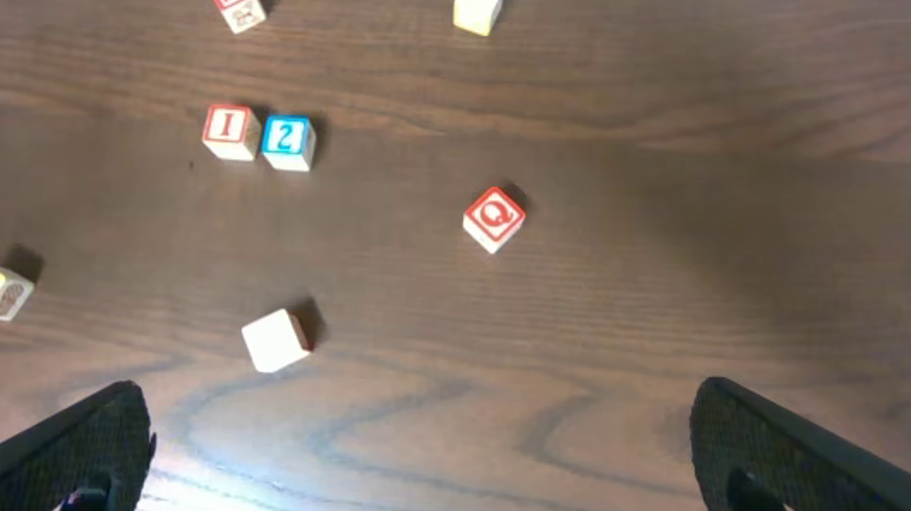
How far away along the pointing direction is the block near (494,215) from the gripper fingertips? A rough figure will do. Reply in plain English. 269 mm from the fingertips.
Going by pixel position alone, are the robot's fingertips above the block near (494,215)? No.
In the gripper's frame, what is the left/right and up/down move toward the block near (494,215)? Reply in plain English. Shift 54 mm right and 82 mm down.
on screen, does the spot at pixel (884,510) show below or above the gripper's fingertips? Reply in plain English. In the image, the spot at pixel (884,510) is below the gripper's fingertips.
